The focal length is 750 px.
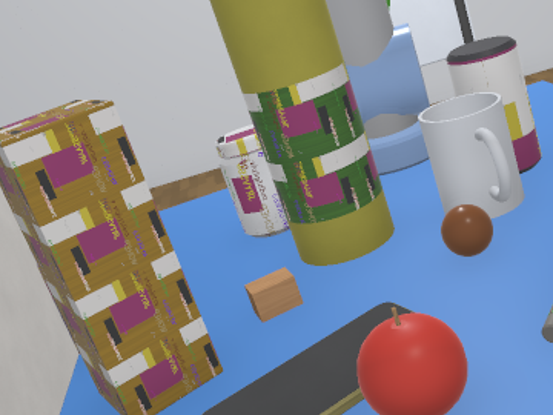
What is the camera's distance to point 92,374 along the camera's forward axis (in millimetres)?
552

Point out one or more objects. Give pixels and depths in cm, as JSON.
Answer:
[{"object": "ball", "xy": [467, 229], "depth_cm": 54.1}, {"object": "box", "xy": [105, 254], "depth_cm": 48.4}, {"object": "jar", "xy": [251, 183], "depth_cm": 72.4}]

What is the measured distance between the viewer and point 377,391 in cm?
38.8

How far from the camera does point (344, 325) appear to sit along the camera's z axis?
0.535 metres

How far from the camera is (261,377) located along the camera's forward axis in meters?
0.494

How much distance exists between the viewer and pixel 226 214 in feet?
2.817

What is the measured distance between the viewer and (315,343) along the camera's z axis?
50.9cm

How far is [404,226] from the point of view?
2.160 feet
